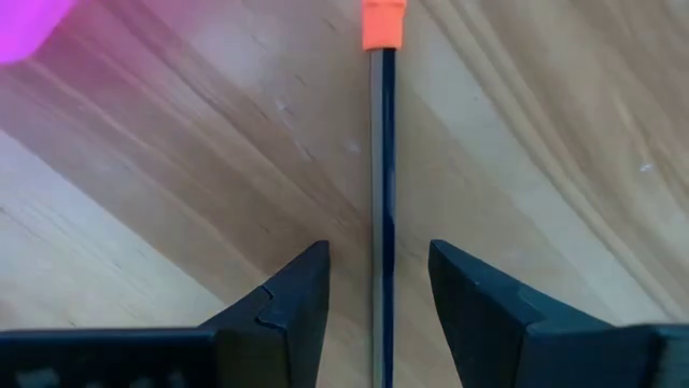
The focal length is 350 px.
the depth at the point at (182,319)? roughly 0.114 m
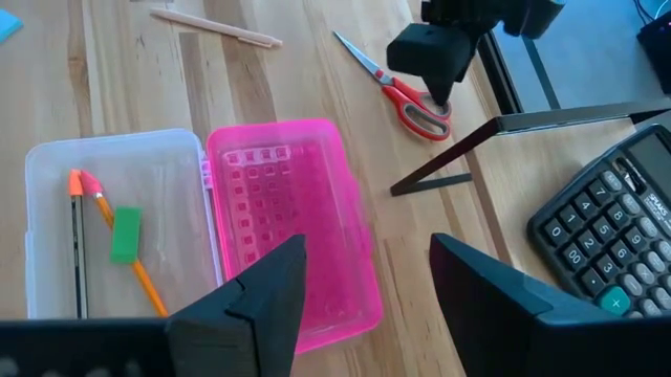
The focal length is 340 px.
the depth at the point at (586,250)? roughly 0.244 m
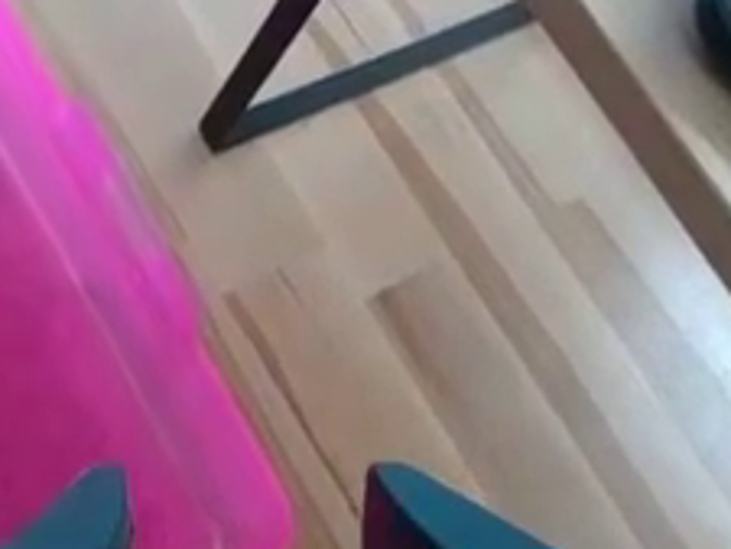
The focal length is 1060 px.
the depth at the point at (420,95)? roughly 0.416 m
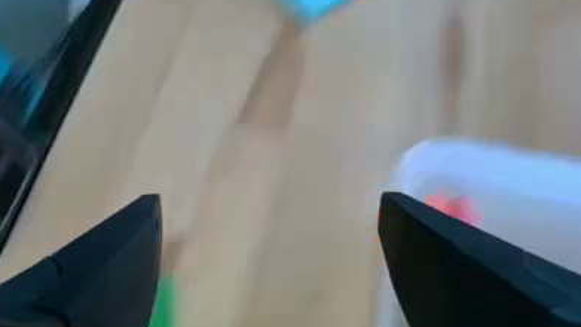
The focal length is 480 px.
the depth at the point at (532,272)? roughly 0.074 m
